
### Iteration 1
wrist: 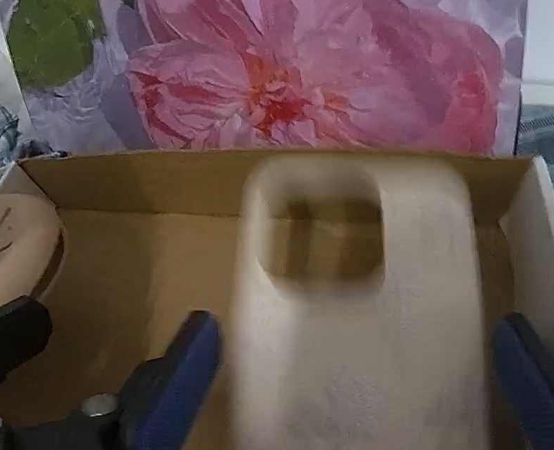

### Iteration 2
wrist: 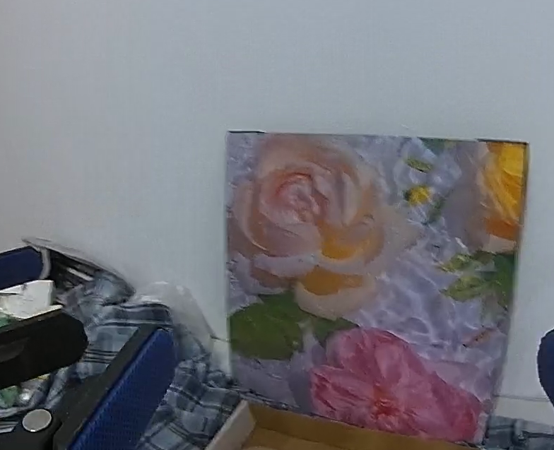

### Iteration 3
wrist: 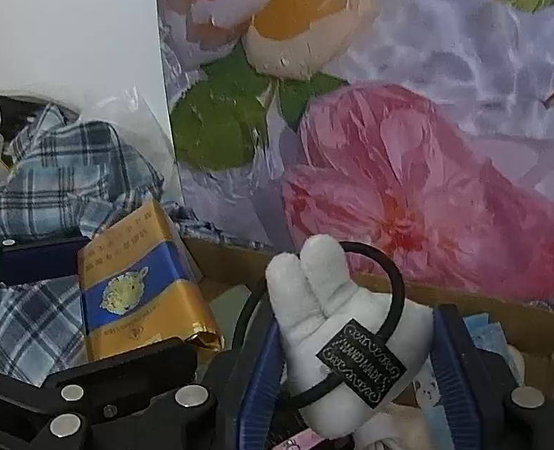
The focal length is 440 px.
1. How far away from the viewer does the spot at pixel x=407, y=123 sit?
Roughly 20.9 centimetres
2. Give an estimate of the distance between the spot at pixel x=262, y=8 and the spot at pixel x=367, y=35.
Roughly 7.1 centimetres
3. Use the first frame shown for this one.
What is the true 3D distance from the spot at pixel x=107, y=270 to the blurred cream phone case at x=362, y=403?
Roughly 12.9 centimetres
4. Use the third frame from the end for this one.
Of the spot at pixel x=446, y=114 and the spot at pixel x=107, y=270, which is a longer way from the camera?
The spot at pixel x=107, y=270
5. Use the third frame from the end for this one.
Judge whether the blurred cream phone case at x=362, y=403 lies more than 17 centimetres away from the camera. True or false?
False
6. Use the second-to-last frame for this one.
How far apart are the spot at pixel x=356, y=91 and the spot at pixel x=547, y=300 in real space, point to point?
Roughly 27.4 centimetres
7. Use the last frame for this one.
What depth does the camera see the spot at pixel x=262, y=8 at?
Roughly 23.3 centimetres
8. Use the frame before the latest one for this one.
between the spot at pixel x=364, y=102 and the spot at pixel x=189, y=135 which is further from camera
The spot at pixel x=189, y=135
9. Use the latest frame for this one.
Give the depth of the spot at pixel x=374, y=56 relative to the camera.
Roughly 20.4 centimetres
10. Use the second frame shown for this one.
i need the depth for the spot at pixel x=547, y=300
Roughly 35.7 centimetres
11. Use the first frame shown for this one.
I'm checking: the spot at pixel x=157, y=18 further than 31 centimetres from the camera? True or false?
False
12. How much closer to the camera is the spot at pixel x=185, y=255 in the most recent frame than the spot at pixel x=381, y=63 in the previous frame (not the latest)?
16.3 centimetres
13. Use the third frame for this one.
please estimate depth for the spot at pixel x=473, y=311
Roughly 18.9 centimetres
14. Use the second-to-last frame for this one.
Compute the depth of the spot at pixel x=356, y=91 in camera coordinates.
Roughly 37.9 centimetres
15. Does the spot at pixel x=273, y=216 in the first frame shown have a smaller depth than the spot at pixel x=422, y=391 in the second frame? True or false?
True
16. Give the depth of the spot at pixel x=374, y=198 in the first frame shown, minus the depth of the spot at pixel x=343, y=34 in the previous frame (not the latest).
-20.8 centimetres
